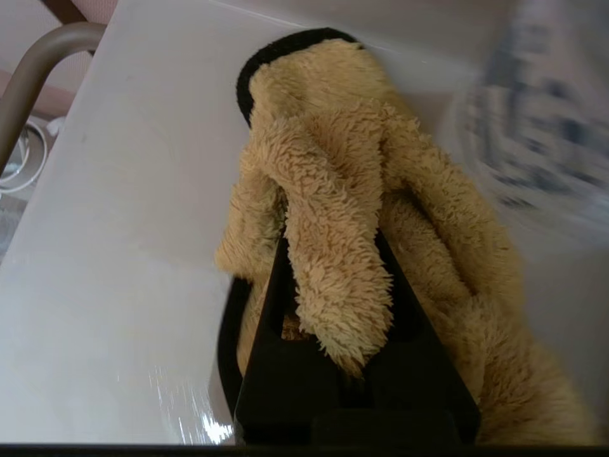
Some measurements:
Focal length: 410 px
The camera is separated from pixel (232, 147) by 16.5 centimeters.
Taking depth into account, pixel (232, 147) and pixel (302, 30) are 5.9 centimeters apart.
The camera sees pixel (376, 26) at a depth of 16.6 centimeters.
The estimated depth of pixel (200, 366) from the camera is 14.7 centimeters.
The depth of pixel (602, 344) is 14.3 centimeters.
The camera is separated from pixel (240, 116) by 16.8 centimeters.
Pixel (302, 30) has a depth from the camera of 17.5 centimeters.
